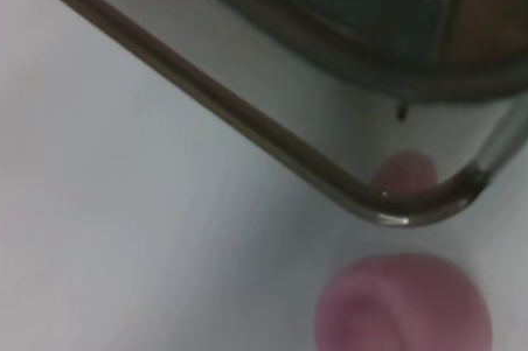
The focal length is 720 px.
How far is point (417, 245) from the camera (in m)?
0.32
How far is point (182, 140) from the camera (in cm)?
34.6
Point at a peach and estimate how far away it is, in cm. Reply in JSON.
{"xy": [403, 321], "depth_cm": 30.0}
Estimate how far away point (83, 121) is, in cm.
35.4
